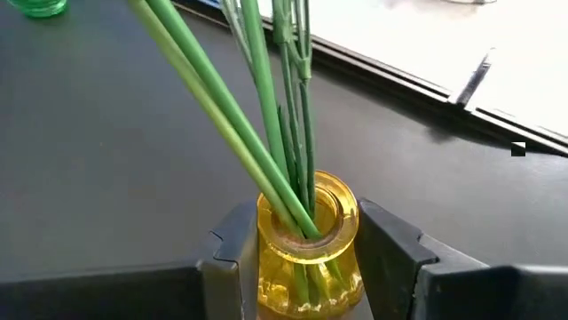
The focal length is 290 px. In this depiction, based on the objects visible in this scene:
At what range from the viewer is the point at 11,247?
7.94 inches

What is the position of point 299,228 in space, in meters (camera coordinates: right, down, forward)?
(0.003, 0.020, 0.088)

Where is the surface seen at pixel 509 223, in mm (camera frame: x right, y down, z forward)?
(183, 53, 240)

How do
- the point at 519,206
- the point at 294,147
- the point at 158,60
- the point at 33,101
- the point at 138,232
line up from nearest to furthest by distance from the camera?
the point at 294,147
the point at 138,232
the point at 519,206
the point at 33,101
the point at 158,60

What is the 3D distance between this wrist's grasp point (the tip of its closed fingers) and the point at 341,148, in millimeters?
178

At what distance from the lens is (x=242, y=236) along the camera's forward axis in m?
0.07

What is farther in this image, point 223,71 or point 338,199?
point 223,71

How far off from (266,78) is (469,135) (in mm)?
296

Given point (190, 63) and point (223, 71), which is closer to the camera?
point (190, 63)

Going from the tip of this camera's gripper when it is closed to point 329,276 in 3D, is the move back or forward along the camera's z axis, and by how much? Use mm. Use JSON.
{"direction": "back", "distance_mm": 19}

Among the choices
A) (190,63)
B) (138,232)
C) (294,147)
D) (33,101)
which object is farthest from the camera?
(33,101)

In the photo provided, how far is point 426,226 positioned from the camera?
0.767ft

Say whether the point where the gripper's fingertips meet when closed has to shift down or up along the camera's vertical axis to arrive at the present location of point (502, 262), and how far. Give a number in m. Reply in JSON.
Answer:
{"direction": "down", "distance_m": 0.059}

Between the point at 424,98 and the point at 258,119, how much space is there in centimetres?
18.1

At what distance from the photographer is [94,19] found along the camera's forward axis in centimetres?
38.4

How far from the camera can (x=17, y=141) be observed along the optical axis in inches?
10.07

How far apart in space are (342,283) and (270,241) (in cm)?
2.8

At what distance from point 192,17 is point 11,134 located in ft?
0.85

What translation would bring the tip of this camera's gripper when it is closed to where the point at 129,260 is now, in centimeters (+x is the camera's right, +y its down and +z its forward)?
(-12.4, 5.2, 9.3)

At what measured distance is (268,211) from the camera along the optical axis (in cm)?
9.3

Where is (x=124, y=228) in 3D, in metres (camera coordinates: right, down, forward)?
(-0.125, 0.051, 0.216)

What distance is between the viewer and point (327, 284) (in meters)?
0.09

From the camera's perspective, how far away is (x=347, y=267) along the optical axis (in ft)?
0.31

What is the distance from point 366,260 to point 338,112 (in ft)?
0.78

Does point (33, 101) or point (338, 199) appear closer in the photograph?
point (338, 199)

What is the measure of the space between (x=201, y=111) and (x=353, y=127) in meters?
0.16

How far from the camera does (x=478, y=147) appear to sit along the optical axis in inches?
11.51
